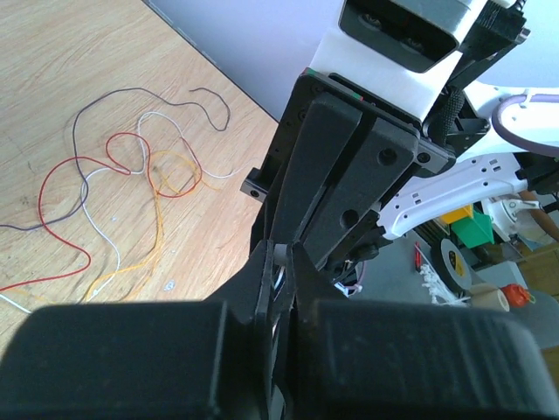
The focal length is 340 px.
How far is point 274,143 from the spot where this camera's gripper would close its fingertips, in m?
0.065

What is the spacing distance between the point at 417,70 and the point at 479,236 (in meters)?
1.202

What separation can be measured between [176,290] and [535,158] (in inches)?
18.50

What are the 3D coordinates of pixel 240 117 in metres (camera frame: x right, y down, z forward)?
(-0.077, -0.183, 0.672)

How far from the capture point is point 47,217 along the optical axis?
37.4cm

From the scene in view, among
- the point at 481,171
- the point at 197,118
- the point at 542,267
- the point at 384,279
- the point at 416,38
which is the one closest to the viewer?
the point at 416,38

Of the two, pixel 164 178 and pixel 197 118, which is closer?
pixel 164 178

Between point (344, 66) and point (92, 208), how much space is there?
0.367 metres

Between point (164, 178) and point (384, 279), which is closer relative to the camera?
point (164, 178)

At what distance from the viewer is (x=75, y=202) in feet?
1.312

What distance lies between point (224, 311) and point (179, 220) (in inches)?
18.13

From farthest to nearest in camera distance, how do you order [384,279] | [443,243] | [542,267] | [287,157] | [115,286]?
[542,267] → [443,243] → [384,279] → [115,286] → [287,157]

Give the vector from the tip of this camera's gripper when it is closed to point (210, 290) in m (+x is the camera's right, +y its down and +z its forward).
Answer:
(-0.088, 0.089, 0.314)

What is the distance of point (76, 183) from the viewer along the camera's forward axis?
41.0cm

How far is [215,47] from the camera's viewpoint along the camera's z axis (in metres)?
0.717

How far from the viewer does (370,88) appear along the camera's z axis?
155 millimetres

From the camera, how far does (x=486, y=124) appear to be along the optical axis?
28.8cm

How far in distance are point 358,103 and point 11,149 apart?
0.410 meters

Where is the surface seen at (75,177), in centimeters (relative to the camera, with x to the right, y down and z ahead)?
(-24.9, -4.1, 41.3)

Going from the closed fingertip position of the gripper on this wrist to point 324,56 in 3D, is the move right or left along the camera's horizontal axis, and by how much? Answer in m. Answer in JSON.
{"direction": "right", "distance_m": 0.027}

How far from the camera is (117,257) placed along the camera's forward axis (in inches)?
15.53

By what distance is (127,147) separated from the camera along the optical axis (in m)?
0.479

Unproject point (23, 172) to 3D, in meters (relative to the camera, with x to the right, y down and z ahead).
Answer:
(-0.287, -0.043, 0.378)

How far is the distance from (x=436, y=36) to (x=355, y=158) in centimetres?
5.4

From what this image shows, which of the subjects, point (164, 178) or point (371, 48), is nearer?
point (371, 48)

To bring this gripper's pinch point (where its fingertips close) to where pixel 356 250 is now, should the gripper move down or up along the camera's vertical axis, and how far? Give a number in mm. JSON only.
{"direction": "down", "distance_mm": 44}

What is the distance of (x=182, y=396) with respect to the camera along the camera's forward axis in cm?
3.0
